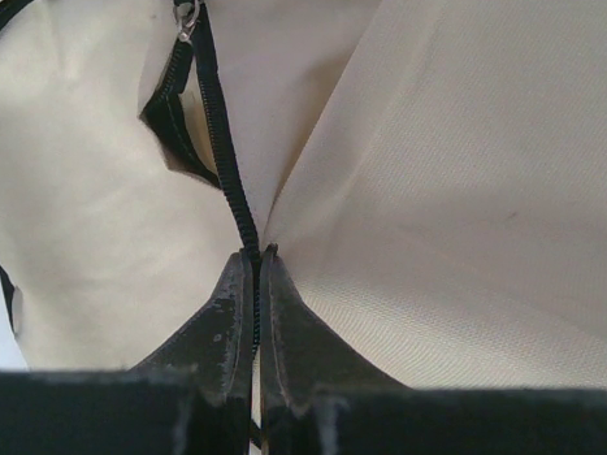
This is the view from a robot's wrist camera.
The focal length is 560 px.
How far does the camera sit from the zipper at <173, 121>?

26.4cm

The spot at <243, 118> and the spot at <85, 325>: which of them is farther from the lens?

The spot at <85, 325>

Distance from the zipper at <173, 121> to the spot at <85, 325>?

13.5cm

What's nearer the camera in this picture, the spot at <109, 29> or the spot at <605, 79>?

The spot at <605, 79>

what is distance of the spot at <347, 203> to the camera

23.3cm

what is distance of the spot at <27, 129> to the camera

27.4cm

